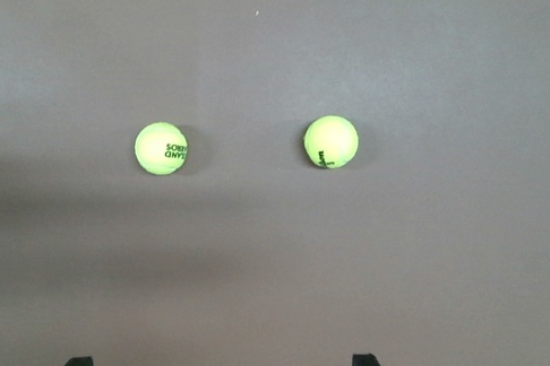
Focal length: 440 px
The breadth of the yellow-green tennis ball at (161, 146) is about 0.065 meters.
